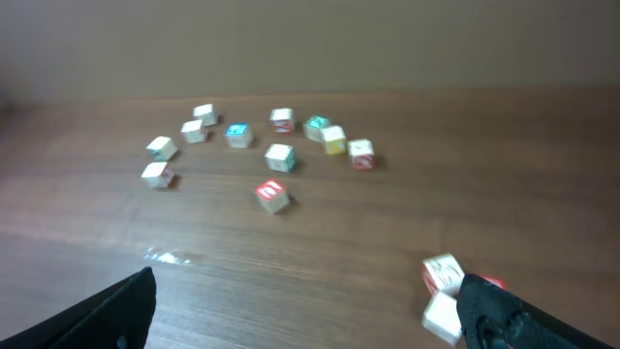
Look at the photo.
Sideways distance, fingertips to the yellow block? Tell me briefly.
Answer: Close to 4.0 cm to the right.
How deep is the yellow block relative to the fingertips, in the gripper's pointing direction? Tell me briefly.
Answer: 38.8 cm from the fingertips.
